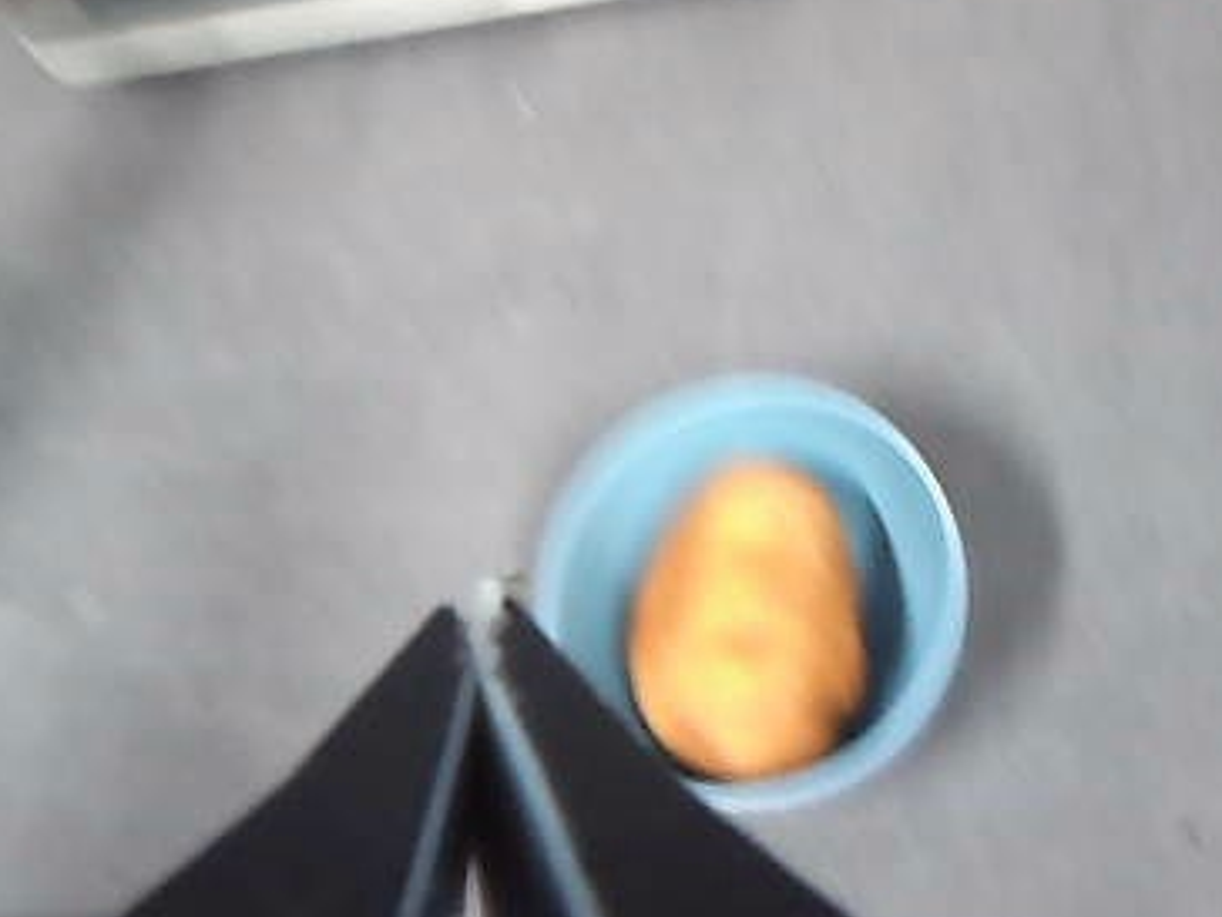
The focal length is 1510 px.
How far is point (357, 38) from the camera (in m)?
0.664
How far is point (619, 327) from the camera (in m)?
0.549
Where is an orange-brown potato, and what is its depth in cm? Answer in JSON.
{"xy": [743, 639], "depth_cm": 40.7}
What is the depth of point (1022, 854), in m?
0.411
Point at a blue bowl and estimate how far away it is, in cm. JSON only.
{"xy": [622, 495], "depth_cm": 46.5}
